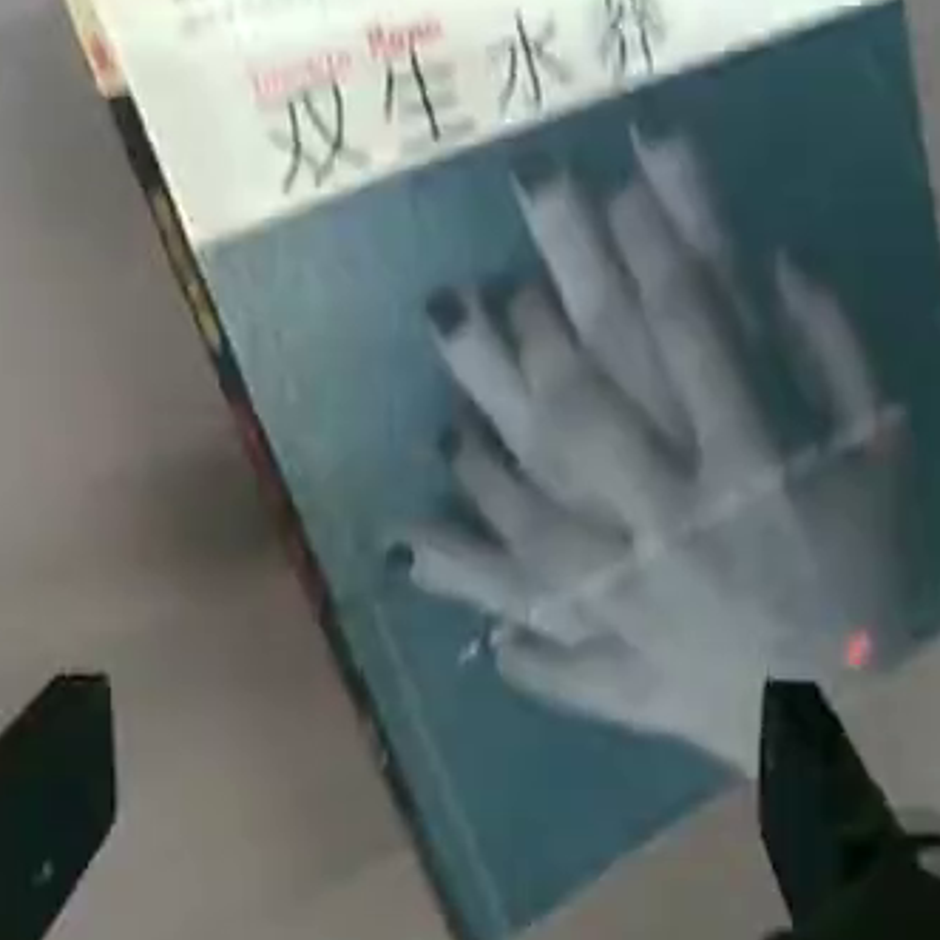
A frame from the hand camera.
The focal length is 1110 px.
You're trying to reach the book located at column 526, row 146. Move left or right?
In the photo, the book located at column 526, row 146 is found to the right of the gripper.
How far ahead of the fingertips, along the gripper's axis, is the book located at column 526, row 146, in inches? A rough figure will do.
Projected onto the approach axis, the distance from the fingertips to the book located at column 526, row 146 comes to 3 inches.
